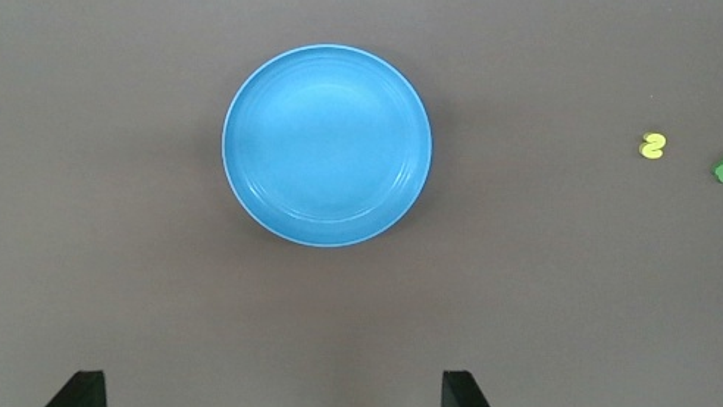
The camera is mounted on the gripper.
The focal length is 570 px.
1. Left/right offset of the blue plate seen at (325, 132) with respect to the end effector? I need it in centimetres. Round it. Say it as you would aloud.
two centimetres to the right
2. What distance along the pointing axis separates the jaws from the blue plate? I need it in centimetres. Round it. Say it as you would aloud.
thirty-nine centimetres
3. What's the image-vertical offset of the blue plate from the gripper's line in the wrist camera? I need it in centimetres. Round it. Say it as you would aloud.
six centimetres up
